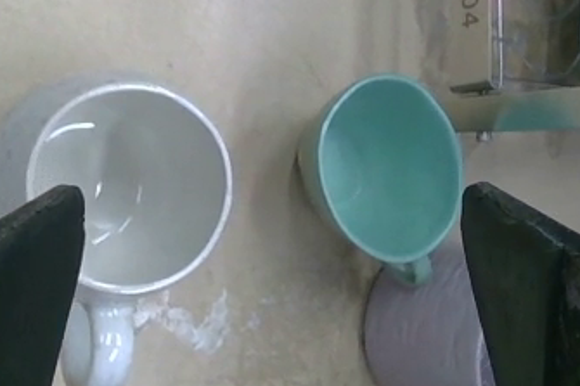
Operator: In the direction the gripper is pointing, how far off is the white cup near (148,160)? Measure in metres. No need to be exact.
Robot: 0.11 m
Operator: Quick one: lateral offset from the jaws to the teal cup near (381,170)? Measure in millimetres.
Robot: right 61 mm
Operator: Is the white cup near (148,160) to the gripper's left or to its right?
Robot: left
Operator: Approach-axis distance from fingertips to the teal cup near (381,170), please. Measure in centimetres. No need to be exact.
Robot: 14 cm
